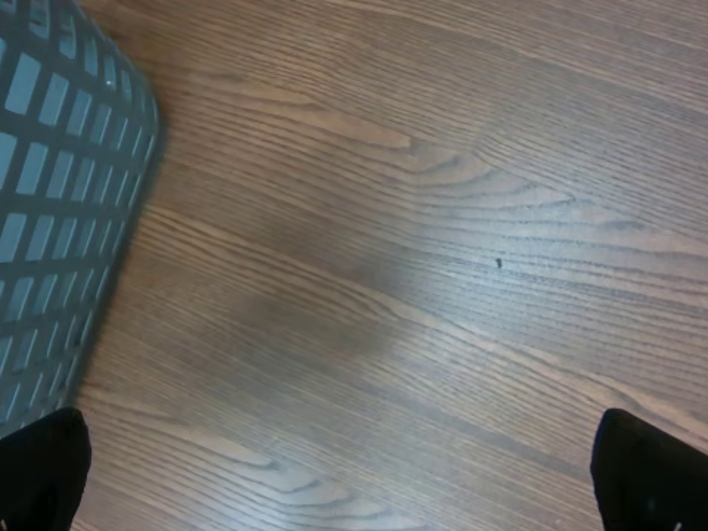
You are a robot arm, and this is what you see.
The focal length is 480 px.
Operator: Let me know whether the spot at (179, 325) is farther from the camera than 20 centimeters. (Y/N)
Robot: Y.
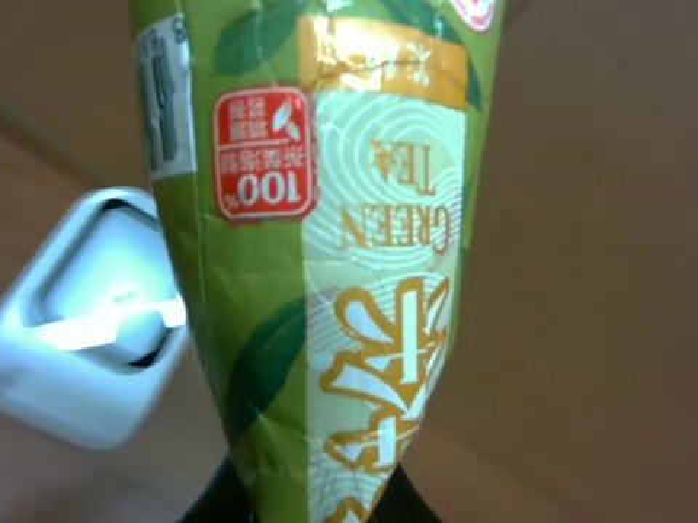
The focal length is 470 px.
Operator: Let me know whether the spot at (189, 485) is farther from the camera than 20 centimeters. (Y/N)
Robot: Y.
